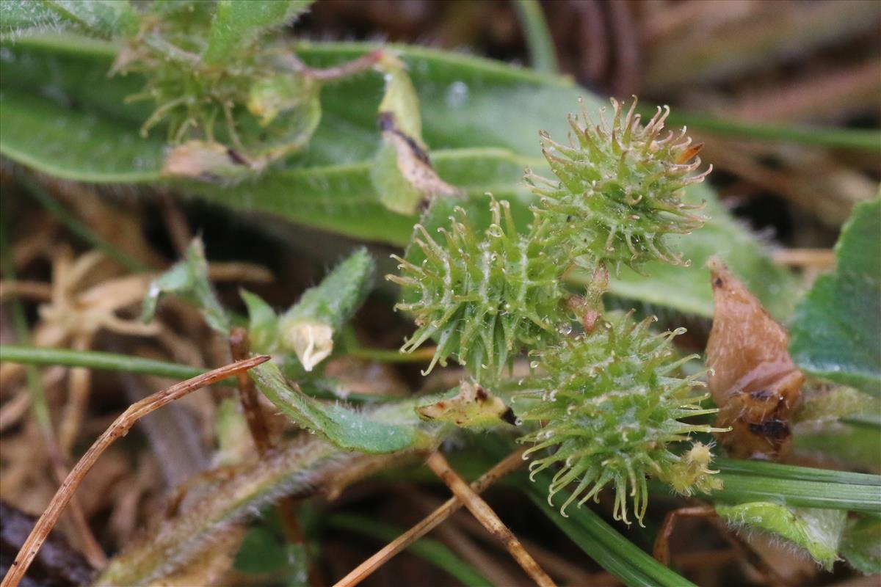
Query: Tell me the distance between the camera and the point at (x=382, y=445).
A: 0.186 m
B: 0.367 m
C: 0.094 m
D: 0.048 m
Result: D
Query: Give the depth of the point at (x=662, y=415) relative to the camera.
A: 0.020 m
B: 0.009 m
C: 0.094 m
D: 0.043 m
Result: D
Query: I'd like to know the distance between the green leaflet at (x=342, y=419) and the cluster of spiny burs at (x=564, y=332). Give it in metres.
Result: 0.009 m
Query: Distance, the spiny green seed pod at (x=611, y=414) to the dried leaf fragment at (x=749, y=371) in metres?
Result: 0.009 m
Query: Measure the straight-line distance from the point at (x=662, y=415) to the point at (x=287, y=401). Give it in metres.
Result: 0.013 m
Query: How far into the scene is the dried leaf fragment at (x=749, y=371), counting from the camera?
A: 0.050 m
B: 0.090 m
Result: A
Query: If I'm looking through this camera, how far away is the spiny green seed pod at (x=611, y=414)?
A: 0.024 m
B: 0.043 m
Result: B
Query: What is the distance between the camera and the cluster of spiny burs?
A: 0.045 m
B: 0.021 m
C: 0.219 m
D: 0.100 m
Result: A
